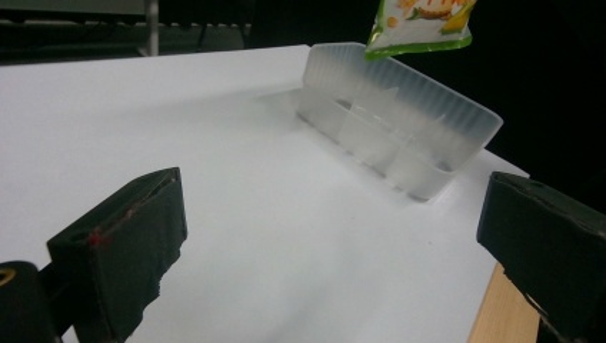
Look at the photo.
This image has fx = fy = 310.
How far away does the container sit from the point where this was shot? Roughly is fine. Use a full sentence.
Measured from the camera, the container is 462 mm away.

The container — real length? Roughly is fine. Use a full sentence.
The overall length of the container works out to 240 mm.

